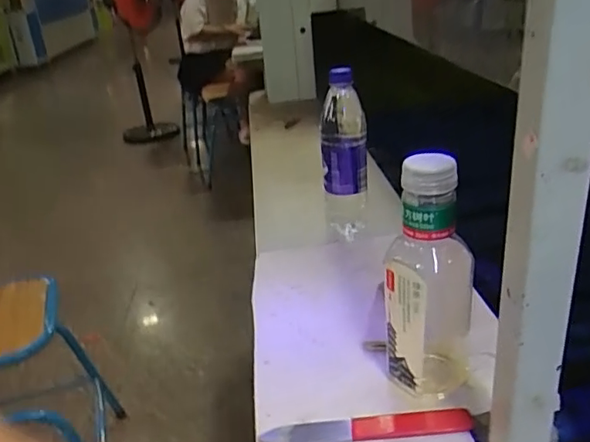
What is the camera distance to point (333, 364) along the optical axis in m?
0.521

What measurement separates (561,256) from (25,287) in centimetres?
117.5

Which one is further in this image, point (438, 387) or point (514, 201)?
point (438, 387)

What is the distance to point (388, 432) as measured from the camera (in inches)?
17.35

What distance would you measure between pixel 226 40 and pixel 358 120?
7.570ft

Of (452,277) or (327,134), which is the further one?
(327,134)

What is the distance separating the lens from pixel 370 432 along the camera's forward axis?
441 mm

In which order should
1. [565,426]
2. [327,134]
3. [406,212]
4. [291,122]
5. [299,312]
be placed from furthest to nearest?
[291,122], [327,134], [299,312], [565,426], [406,212]

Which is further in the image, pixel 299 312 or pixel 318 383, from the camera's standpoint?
pixel 299 312

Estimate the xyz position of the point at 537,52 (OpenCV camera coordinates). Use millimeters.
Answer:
(120, -83, 274)

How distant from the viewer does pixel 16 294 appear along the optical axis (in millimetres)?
1210

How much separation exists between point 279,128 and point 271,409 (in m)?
0.922

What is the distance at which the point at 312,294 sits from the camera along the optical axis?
650mm

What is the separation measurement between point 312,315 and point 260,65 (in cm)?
176.6

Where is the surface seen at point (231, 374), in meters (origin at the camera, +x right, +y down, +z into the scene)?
(-0.175, 0.422, 1.524)

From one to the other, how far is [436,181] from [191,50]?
259.7cm

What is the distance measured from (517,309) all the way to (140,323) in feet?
6.090

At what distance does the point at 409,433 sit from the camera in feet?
1.442

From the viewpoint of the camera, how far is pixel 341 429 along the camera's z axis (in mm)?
446

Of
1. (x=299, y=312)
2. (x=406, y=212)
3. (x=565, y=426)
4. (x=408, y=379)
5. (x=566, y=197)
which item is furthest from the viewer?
(x=299, y=312)

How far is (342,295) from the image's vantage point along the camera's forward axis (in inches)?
24.79

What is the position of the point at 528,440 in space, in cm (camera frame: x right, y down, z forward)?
(15.6, 14.7, 37.1)

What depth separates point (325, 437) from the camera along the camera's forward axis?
17.39 inches
